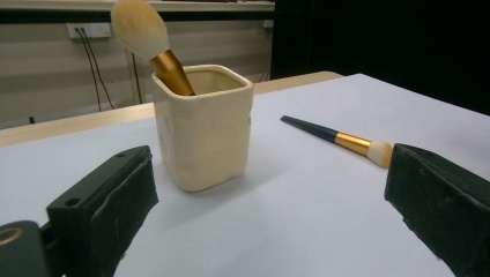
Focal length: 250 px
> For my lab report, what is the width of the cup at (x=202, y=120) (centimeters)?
About 9.1 cm, judging by the image.
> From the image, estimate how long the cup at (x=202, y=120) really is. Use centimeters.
It's about 13.2 cm long.
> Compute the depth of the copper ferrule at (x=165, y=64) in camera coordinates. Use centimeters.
It's about 22.8 cm away.
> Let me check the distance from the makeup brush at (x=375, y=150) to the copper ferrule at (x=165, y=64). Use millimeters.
Approximately 271 mm.
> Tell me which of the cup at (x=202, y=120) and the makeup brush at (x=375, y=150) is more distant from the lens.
The makeup brush is the farther one.
